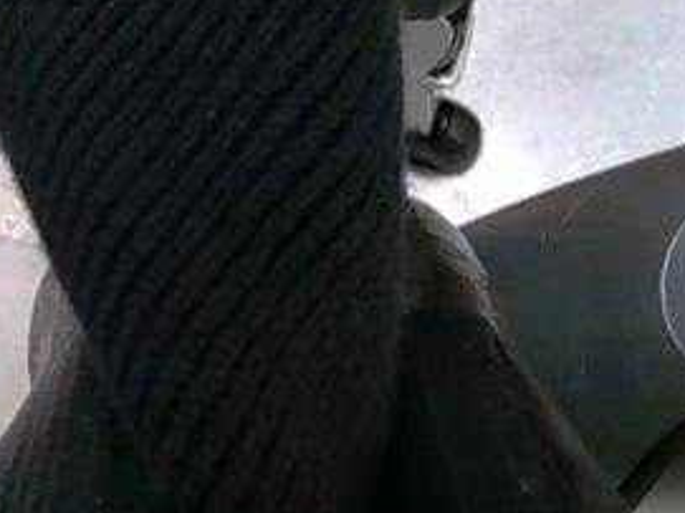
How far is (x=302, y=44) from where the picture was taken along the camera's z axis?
0.060 meters

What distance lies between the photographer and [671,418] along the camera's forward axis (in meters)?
0.240

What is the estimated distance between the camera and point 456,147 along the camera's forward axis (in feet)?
2.755

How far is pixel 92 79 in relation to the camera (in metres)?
0.060

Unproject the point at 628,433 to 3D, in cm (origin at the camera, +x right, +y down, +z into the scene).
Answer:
(6.3, 3.9, 24.4)

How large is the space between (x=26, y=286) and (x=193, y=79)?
0.813 metres

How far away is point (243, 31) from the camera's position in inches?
2.36

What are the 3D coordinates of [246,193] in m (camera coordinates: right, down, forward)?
(-0.006, -0.004, 0.059)

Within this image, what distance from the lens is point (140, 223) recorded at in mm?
59

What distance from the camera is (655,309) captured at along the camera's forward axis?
0.242 meters

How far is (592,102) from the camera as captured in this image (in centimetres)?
89.4

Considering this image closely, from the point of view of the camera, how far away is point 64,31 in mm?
60

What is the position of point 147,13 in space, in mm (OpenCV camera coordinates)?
(-12, -15, 60)
